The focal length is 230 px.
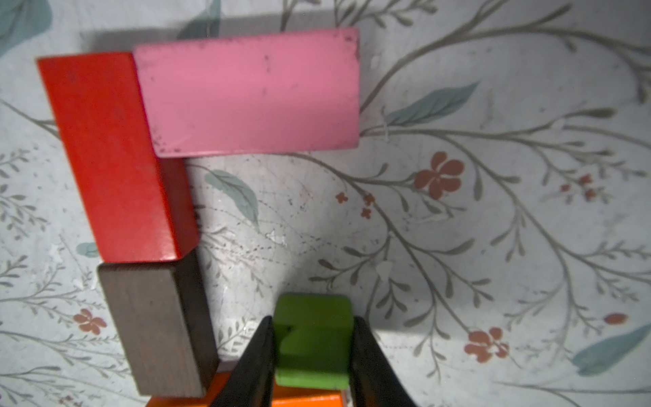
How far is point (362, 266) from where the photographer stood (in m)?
0.093

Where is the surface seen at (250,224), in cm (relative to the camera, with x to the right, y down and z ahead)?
(-2.6, 0.9, 9.0)

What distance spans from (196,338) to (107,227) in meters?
0.052

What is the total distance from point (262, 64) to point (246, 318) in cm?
9.5

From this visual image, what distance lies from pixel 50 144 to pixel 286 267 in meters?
0.099

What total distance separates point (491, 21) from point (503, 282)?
88mm

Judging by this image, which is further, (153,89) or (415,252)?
(415,252)

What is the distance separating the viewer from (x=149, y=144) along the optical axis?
0.226 ft

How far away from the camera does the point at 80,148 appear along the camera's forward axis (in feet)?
0.230

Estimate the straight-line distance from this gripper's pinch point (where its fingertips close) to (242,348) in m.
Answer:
0.041

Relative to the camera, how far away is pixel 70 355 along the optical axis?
0.115 m

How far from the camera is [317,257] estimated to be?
93 mm

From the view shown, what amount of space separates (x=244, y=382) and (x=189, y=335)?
40 millimetres

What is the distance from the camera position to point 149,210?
0.075 meters

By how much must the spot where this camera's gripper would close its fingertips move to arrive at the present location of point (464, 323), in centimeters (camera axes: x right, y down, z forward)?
(6.3, -0.1, 0.3)

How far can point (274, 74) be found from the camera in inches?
2.41

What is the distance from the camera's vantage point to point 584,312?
9.4 centimetres

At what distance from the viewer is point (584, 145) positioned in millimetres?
77

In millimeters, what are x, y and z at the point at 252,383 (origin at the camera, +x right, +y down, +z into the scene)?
(-18, 47, 63)

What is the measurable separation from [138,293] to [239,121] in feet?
0.232

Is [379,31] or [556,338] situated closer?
[379,31]

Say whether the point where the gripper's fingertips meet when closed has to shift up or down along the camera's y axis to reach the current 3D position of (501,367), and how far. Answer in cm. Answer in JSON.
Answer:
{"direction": "down", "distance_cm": 2.1}

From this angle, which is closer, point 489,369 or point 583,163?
point 583,163

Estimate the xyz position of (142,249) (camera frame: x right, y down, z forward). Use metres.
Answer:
(-0.060, 0.016, 0.079)

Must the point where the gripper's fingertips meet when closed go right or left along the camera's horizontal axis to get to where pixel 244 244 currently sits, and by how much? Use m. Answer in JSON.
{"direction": "left", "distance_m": 0.029}
